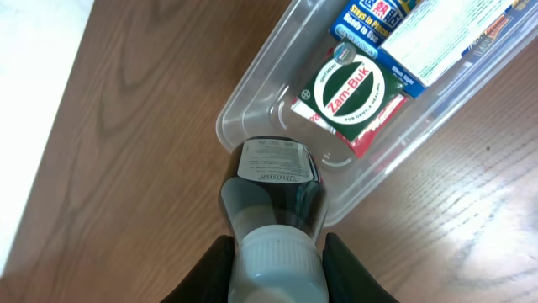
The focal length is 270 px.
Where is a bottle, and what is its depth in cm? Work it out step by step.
Location: (273, 203)
Endpoints: (226, 220), (324, 219)
Span in pixels = sqrt((324 - 226)**2 + (220 - 219)**2) = 98 px
Physical span ~ 4.3 cm
Distance = focal length * physical span / span in pixels = 270 * 4.3 / 98 = 11.8 cm
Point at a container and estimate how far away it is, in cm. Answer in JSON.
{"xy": [261, 88], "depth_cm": 23.4}
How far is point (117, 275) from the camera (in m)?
0.483
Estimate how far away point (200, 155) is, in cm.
36.6
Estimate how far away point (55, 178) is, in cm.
48.6
